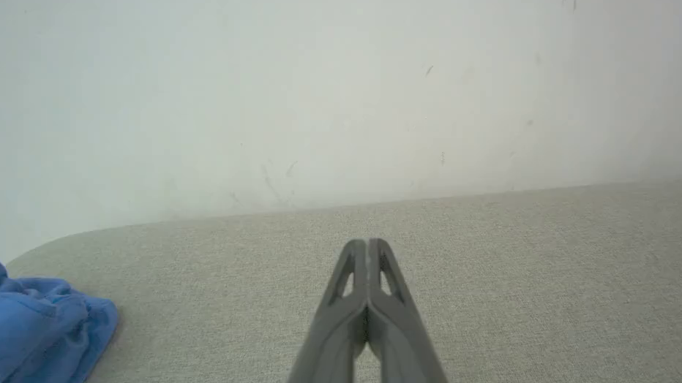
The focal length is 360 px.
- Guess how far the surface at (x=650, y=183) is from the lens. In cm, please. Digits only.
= 41.1
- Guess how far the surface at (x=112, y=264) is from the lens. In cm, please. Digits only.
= 37.4
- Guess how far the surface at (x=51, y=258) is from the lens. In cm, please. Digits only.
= 41.0
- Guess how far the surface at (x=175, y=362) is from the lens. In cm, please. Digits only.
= 25.5
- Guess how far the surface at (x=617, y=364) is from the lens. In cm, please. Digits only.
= 20.8
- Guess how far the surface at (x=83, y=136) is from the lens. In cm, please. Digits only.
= 51.1
